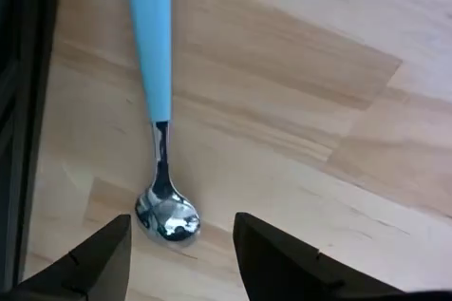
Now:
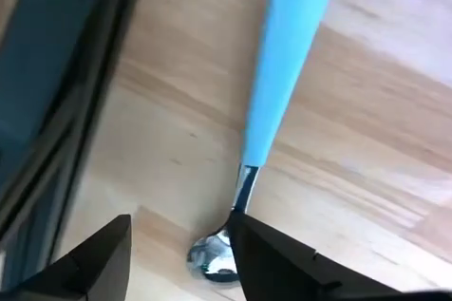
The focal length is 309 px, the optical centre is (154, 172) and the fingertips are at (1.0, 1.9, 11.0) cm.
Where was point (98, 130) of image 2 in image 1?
[44, 109]
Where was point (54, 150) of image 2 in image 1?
[1, 124]
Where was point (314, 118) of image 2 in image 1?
[227, 71]
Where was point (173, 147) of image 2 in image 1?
[113, 116]
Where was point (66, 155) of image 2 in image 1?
[15, 131]
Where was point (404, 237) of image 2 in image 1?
[323, 170]
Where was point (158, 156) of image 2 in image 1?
[100, 127]
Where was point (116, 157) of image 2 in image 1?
[65, 133]
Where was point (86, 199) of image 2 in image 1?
[46, 178]
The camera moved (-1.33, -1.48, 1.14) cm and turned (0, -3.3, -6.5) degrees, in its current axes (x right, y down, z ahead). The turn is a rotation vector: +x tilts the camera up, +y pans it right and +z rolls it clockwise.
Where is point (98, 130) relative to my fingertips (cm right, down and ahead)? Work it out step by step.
In image 1: (44, 109)
Lens distortion: small
Without the rotation = (44, 109) rotated by (0, 3.3, 6.5) degrees = (71, 99)
Disparity in y = 99 - 130 = -31 px
Pixels from centre = 99 - 172 = -73 px
Depth = (focal length * move down - pixels from centre * move ahead) / disparity = (309 * (-1.48) - (-73) * 1.14) / (-31) = (-457.32 - (-83.22)) / (-31) = -374.1 / (-31) = 12.1 cm
Right of the camera = (x - centre x) * depth / focal length = (98 - 154) * 12.1 / 309 = -2.2 cm
Down from the camera = (y - centre y) * depth / focal length = (130 - 172) * 12.1 / 309 = -1.6 cm
Offset = (right, down, depth) - fingertips = (-2.2, -1.6, 12.1) - (1.0, 1.9, 11.0) = (-3.2, -3.5, 1.1) cm
Between the fingers? no
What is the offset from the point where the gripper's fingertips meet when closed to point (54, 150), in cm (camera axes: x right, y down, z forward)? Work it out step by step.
In image 1: (1, 124)
Lens distortion: small
Without the rotation = (1, 124) rotated by (0, 3.3, 6.5) degrees = (29, 110)
Disparity in y = 110 - 150 = -40 px
Pixels from centre = 110 - 172 = -62 px
Depth = (focal length * move down - pixels from centre * move ahead) / disparity = (309 * (-1.48) - (-62) * 1.14) / (-40) = (-457.32 - (-70.68)) / (-40) = -386.64 / (-40) = 9.7 cm
Right of the camera = (x - centre x) * depth / focal length = (54 - 154) * 9.7 / 309 = -3.1 cm
Down from the camera = (y - centre y) * depth / focal length = (150 - 172) * 9.7 / 309 = -0.7 cm
Offset = (right, down, depth) - fingertips = (-3.1, -0.7, 9.7) - (1.0, 1.9, 11.0) = (-4.1, -2.6, -1.3) cm
Between the fingers? no
